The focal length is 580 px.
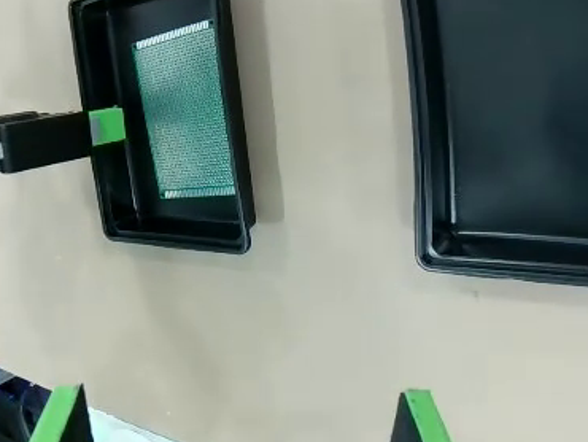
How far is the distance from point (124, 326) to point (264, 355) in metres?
0.150

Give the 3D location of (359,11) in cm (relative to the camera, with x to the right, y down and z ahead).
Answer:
(4.0, -12.0, 31.3)

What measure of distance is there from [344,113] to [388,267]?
97 mm

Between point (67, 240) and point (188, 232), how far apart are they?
0.173m

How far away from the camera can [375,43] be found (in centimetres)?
31.4

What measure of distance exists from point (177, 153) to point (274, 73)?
0.328 feet

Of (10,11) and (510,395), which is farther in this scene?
(10,11)

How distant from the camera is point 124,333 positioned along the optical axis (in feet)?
1.613

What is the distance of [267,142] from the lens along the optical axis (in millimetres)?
367

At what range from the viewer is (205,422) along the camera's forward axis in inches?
18.43

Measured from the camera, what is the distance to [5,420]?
2.097m

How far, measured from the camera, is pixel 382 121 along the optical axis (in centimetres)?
32.5

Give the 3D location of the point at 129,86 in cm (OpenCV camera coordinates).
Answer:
(-12.3, -10.3, 41.1)

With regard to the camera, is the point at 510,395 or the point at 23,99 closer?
the point at 510,395

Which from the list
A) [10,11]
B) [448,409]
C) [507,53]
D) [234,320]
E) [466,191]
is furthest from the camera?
[10,11]

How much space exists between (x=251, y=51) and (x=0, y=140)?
0.542 feet

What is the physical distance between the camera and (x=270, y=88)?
1.165ft

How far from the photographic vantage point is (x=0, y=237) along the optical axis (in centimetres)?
56.1

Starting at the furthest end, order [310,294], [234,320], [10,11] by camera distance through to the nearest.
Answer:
1. [10,11]
2. [234,320]
3. [310,294]

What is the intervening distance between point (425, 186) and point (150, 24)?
23.0 cm

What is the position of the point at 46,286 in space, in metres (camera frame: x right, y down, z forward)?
(-0.250, 0.066, 0.537)

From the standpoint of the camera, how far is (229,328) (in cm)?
42.5
